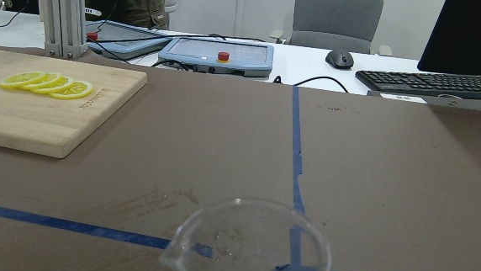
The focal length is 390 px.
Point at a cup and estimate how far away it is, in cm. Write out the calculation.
Pixel: (244, 250)
Endpoints: (164, 250), (329, 250)
Size in pixels = 329 - 164 = 165 px
True size ≈ 12.9 cm
Depth = focal length · true size / size in pixels = 390 · 12.9 / 165 = 30.5 cm
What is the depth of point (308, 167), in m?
0.42
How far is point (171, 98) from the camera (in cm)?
55.7
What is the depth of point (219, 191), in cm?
36.9
